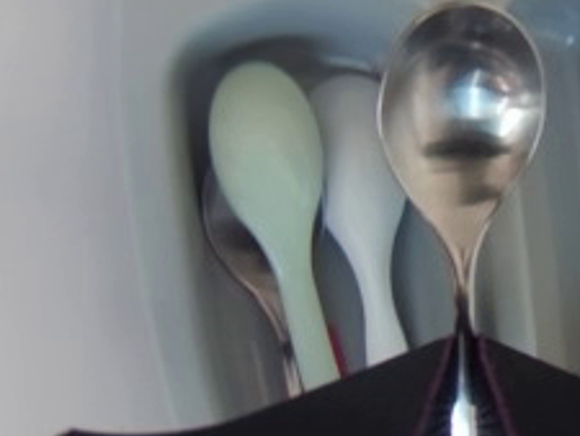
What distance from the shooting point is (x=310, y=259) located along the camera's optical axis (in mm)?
134

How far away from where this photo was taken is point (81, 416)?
146mm

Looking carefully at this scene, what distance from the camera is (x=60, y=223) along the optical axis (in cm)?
14.3

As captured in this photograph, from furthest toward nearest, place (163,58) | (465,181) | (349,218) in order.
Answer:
(349,218) → (163,58) → (465,181)

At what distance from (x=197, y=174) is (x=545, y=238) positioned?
86mm

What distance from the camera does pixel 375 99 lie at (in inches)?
5.31

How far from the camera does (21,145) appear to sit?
0.463 feet

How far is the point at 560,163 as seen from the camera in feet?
0.445

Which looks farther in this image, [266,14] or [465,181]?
[266,14]

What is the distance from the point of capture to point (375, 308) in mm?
140

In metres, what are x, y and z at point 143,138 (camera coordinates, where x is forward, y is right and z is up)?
(0.111, -0.029, 0.015)

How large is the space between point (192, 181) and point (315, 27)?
4.1cm

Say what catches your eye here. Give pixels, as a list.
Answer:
- steel spoon (462,99)

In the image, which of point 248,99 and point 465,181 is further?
point 248,99

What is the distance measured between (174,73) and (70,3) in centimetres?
5.3

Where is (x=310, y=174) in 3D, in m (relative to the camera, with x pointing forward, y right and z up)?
(0.131, 0.005, 0.010)

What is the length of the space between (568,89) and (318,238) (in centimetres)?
7.2

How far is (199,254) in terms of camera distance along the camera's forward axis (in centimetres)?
12.3
